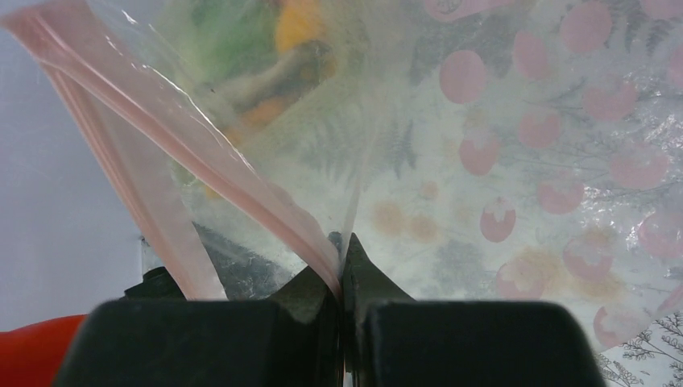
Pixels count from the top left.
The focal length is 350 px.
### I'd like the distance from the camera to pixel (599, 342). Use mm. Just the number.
270

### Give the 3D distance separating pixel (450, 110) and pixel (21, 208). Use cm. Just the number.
66.7

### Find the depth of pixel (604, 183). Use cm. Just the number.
25.6

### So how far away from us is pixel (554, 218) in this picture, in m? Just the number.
0.278

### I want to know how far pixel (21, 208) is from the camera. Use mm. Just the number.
554

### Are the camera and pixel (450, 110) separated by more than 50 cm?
no

